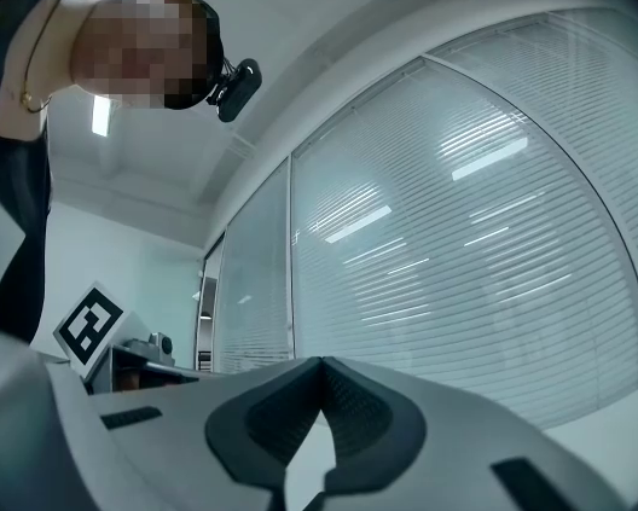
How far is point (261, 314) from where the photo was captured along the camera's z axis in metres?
0.872

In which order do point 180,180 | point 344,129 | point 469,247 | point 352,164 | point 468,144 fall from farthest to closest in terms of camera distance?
point 180,180, point 344,129, point 352,164, point 468,144, point 469,247

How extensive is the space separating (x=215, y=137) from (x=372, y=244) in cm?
232.5

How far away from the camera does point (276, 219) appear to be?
106.1cm

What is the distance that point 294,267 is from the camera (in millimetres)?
816

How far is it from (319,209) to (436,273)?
56.8 centimetres

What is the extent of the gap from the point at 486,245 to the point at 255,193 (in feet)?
5.005

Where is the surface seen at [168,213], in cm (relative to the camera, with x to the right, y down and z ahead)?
(-224.7, -66.7, 228.3)

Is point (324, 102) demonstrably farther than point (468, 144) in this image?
Yes

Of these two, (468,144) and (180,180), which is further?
(180,180)

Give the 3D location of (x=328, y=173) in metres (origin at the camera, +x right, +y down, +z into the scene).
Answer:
(0.045, -0.411, 0.879)

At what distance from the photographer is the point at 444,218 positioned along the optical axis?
0.446 m

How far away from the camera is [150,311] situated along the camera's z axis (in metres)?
1.500

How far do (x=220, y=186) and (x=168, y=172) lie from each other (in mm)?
844

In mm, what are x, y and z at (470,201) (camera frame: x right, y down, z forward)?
(405, -152, 402)

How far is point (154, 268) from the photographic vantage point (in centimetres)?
172.7

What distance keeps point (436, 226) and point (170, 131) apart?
288.4cm

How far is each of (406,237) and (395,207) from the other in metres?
0.118

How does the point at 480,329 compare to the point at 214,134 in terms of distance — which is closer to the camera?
the point at 480,329

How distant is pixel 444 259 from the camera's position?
0.418m

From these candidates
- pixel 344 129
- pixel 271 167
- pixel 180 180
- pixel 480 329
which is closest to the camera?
pixel 480 329

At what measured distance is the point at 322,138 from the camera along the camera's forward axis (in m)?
1.044

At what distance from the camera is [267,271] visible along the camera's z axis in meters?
0.953
